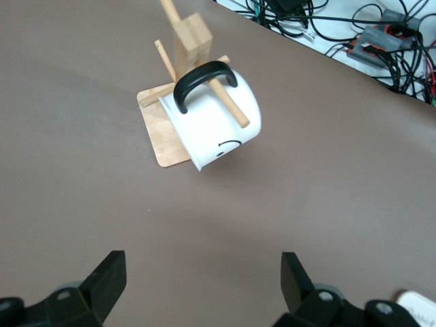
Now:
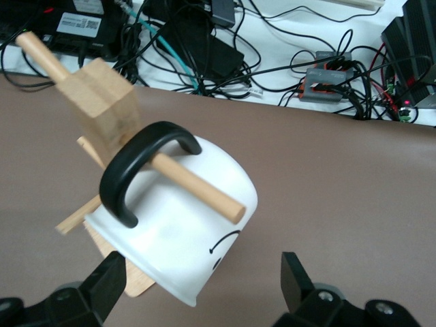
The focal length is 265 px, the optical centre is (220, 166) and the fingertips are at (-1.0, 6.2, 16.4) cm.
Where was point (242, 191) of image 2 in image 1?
[252, 114]
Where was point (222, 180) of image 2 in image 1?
[244, 103]
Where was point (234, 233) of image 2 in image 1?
[237, 141]
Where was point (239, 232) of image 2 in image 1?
[240, 142]
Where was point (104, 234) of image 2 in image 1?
[168, 112]
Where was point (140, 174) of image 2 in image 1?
[199, 86]
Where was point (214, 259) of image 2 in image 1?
[219, 150]
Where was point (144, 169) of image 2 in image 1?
[203, 84]
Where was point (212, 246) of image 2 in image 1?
[221, 142]
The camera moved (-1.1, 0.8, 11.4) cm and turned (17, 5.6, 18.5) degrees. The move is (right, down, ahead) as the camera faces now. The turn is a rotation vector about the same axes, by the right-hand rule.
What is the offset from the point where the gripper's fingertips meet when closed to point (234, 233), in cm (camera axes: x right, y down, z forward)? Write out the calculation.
In image 1: (237, 141)
Lens distortion: small, but there's too little parallax to triangulate reliably
Depth by eye ≈ 17.5 cm
Right of the camera = (x − centre x) × depth ÷ focal length = (234 − 220) × 17.5 ÷ 265 = 0.9 cm
Down from the camera = (y − centre y) × depth ÷ focal length = (233 − 166) × 17.5 ÷ 265 = 4.4 cm
From the fingertips = (right, down, depth) − fingertips = (0.9, 4.4, 17.5) − (-1.0, 6.2, 16.4) = (1.9, -1.8, 1.1) cm
Is that point where the fingertips would close? maybe
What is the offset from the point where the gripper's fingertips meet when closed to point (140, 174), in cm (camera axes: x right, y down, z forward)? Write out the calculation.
In image 1: (199, 86)
Lens distortion: small
Without the rotation = (199, 86) rotated by (-17, -5.6, -18.5) degrees = (163, 180)
Disparity in x = 163 − 140 = 23 px
Pixels from centre = 163 − 220 = -57 px
Depth = (focal length × move right − pixels from centre × move ahead) ÷ disparity = (265 × (-1.1) − (-57) × 11.4) ÷ 23 = (-291.5 − (-649.8)) ÷ 23 = 358.3 ÷ 23 = 15.6 cm
Right of the camera = (x − centre x) × depth ÷ focal length = (140 − 220) × 15.6 ÷ 265 = -4.7 cm
Down from the camera = (y − centre y) × depth ÷ focal length = (174 − 166) × 15.6 ÷ 265 = 0.5 cm
From the fingertips = (right, down, depth) − fingertips = (-4.7, 0.5, 15.6) − (-1.0, 6.2, 16.4) = (-3.7, -5.7, -0.8) cm
Is that point where the fingertips would close? no
